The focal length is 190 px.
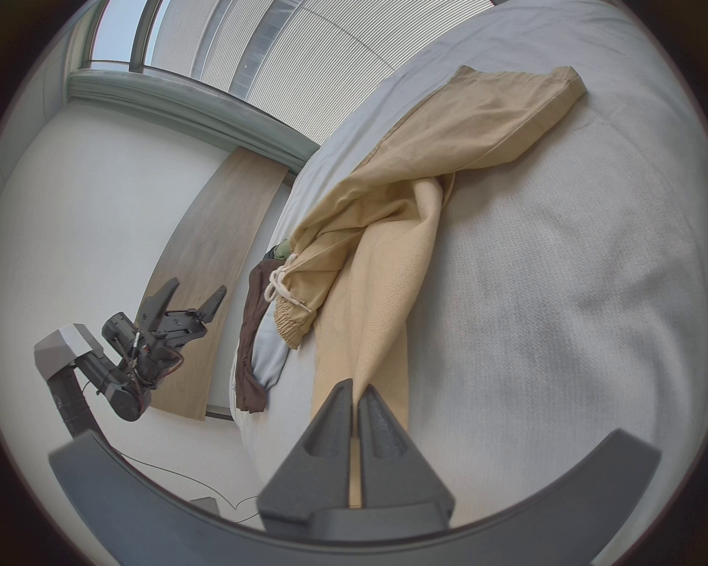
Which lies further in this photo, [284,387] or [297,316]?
[284,387]

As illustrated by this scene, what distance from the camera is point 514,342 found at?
8.7cm

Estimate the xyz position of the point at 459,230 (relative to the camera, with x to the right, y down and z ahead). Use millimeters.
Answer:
(87, -44, 141)

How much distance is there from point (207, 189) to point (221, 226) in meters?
0.254

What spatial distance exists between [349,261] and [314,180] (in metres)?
0.549

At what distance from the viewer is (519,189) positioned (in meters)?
0.104

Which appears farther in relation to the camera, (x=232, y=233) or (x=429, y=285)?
(x=232, y=233)

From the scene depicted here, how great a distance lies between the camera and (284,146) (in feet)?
3.242

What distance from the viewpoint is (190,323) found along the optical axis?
235 millimetres

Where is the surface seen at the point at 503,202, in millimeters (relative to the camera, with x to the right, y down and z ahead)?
(113, -61, 113)

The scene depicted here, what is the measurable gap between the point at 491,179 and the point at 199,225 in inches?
43.42

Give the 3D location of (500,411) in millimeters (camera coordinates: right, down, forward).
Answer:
(84, 73, 78)

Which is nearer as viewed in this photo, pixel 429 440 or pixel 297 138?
pixel 429 440

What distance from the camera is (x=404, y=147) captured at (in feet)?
0.458

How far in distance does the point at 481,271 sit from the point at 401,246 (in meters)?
0.061

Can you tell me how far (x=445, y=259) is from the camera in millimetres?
146

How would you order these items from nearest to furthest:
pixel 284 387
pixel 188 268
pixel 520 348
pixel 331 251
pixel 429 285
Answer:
1. pixel 520 348
2. pixel 429 285
3. pixel 331 251
4. pixel 284 387
5. pixel 188 268

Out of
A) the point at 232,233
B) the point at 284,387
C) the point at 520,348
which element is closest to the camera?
the point at 520,348

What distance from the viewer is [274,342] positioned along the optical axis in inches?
13.49

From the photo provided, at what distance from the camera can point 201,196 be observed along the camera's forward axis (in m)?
0.795

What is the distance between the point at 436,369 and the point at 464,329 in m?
0.035

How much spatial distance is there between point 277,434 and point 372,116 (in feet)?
2.461

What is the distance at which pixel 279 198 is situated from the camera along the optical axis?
3.545 ft
